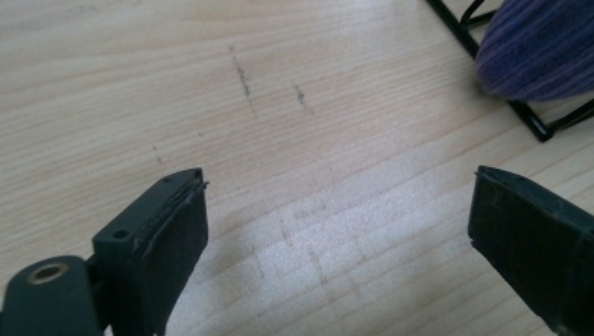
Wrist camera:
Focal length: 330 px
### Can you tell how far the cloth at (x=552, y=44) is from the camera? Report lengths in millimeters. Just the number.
105

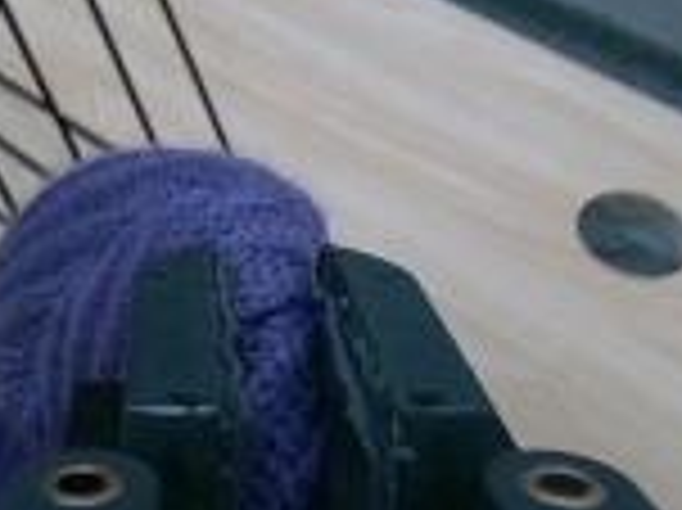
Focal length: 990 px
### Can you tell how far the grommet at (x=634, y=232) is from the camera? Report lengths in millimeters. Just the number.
450

